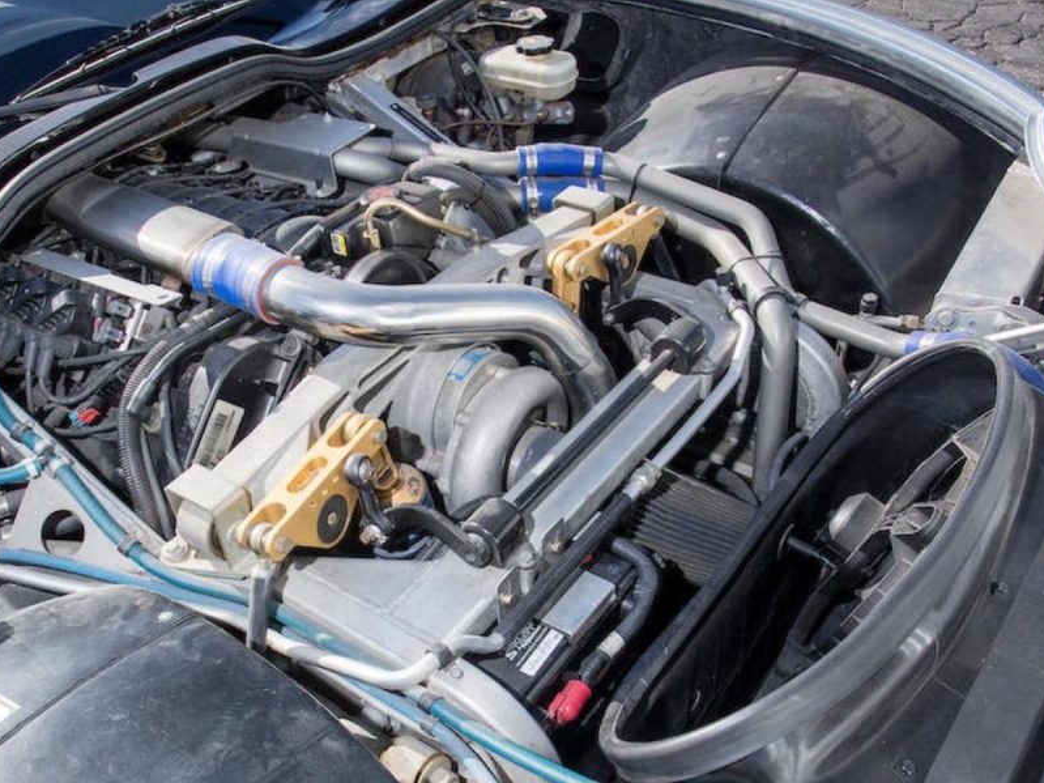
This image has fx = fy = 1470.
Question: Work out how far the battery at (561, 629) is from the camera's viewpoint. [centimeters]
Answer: 137.8

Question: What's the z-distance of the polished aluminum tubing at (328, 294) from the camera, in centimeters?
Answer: 151.3

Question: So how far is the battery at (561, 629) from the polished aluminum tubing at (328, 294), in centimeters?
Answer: 42.6

